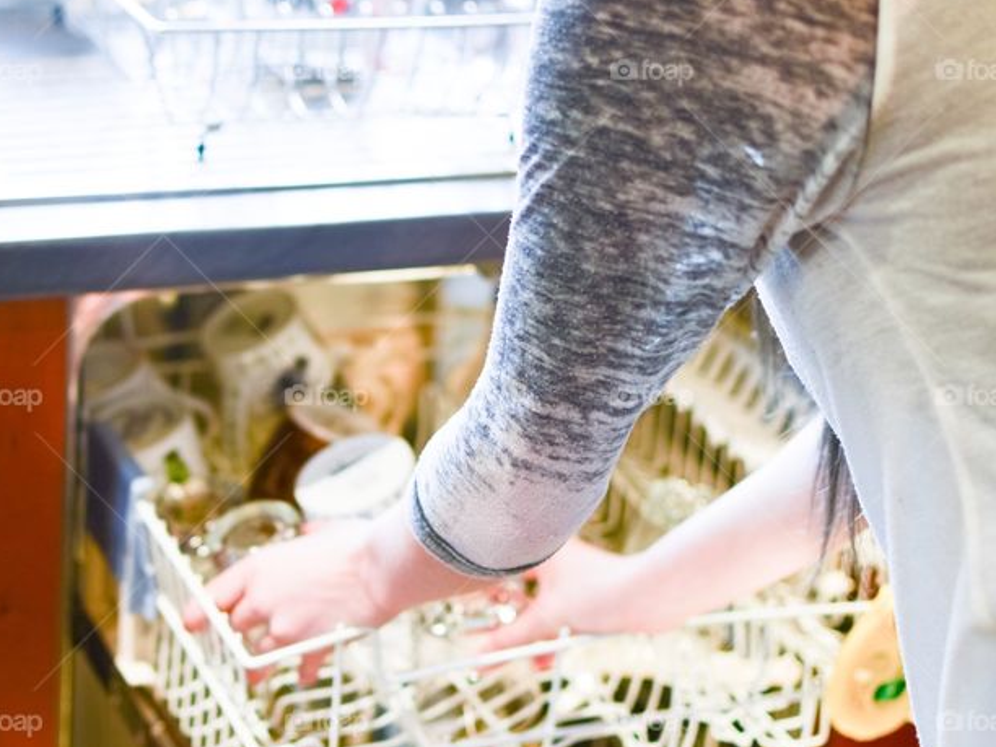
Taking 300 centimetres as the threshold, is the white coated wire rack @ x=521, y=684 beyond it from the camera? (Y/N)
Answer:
N
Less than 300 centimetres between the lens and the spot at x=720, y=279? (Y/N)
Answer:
Y
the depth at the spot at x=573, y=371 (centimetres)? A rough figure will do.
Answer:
around 143 centimetres
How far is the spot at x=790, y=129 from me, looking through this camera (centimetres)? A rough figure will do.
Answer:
around 134 centimetres
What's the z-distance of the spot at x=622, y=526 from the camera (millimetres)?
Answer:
around 2205 millimetres
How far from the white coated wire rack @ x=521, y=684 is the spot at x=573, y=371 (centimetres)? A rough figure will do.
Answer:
around 60 centimetres
